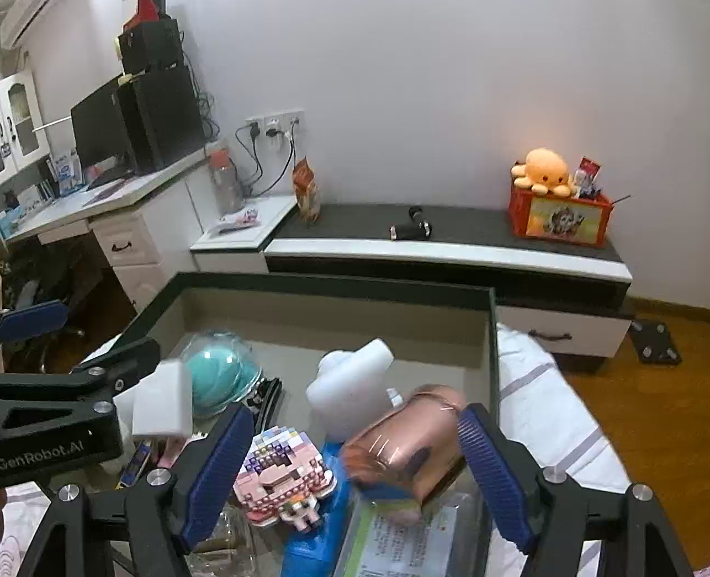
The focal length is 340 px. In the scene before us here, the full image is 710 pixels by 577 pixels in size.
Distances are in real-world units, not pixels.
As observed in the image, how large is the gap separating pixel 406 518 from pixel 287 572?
70 mm

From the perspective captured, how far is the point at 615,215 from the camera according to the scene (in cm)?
102.8

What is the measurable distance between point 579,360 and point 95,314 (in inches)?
99.92

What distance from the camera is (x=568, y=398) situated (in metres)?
0.20

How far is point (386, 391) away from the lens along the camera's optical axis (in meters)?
0.19

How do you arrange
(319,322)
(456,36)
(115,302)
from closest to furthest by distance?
(319,322) < (456,36) < (115,302)

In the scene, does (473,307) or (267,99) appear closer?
(473,307)

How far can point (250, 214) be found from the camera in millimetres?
1166

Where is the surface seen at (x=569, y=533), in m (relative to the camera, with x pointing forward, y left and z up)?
(0.048, -0.047, -0.051)

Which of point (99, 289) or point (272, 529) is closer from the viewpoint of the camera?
point (272, 529)

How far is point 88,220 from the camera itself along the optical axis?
0.94 metres

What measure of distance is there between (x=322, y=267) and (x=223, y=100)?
81.6cm

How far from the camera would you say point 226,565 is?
5.37 inches

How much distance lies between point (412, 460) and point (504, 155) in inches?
46.79

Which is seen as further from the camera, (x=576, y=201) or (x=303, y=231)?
(x=303, y=231)

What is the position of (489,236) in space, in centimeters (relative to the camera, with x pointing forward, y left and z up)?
(101.4, -42.6, 17.2)

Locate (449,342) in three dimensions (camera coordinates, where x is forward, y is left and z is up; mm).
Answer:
(248, -71, -40)

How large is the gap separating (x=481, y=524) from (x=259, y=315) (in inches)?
9.44

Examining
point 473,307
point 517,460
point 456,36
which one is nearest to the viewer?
point 517,460

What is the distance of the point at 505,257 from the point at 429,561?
0.92 meters

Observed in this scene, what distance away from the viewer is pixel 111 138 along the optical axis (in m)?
1.13

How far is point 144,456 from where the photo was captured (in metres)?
0.18

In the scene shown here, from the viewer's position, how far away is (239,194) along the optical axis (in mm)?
1289
